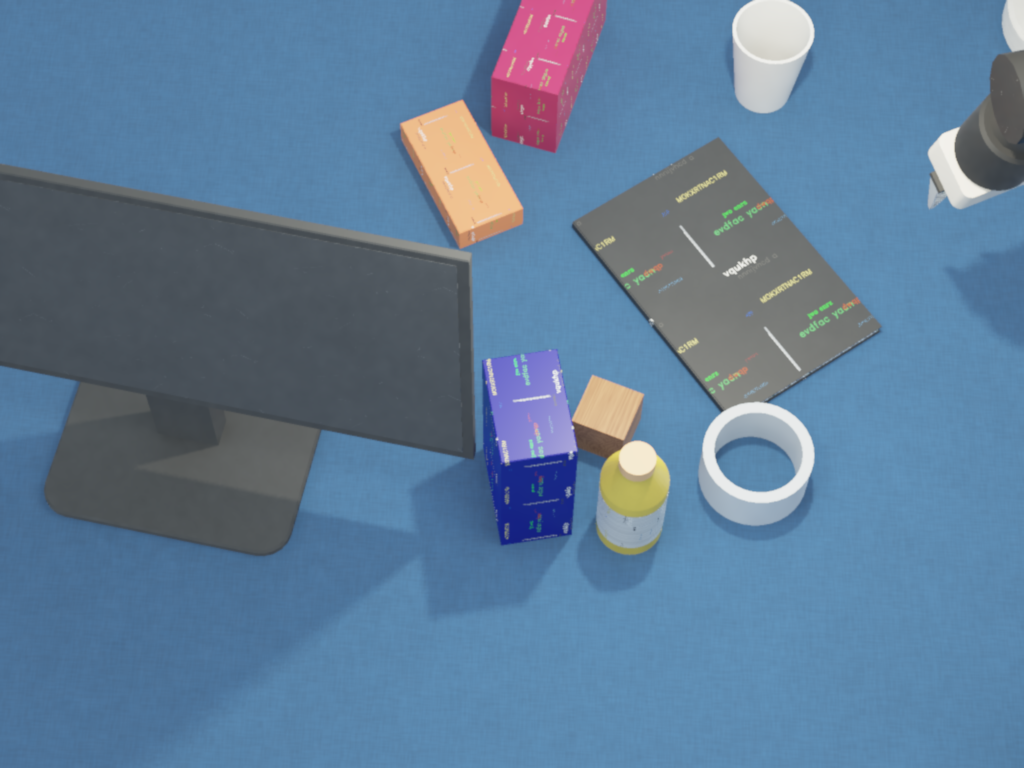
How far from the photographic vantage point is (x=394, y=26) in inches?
82.69

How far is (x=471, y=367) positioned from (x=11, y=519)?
48.2cm

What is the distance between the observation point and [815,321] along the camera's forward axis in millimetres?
1940

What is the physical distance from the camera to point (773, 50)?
2052 millimetres

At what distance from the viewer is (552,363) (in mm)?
1742

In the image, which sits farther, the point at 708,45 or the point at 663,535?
the point at 708,45

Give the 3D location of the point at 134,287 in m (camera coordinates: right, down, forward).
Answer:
(-0.285, -0.073, 1.627)

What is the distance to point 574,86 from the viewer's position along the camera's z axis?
203.0 centimetres

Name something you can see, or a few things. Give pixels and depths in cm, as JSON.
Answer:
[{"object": "cup", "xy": [773, 43], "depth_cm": 204.5}, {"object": "book", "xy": [726, 278], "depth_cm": 196.0}]

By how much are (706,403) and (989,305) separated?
0.28 metres

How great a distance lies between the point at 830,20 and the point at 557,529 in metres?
0.61

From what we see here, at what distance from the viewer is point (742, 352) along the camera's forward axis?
1.93 metres

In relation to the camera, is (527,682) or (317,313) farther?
(527,682)

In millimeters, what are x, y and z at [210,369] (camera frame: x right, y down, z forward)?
(-241, -12, 1725)

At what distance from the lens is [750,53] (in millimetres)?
2053

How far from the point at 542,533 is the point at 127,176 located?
0.53 m

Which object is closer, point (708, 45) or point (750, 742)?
point (750, 742)

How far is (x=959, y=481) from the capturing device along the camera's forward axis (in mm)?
1880
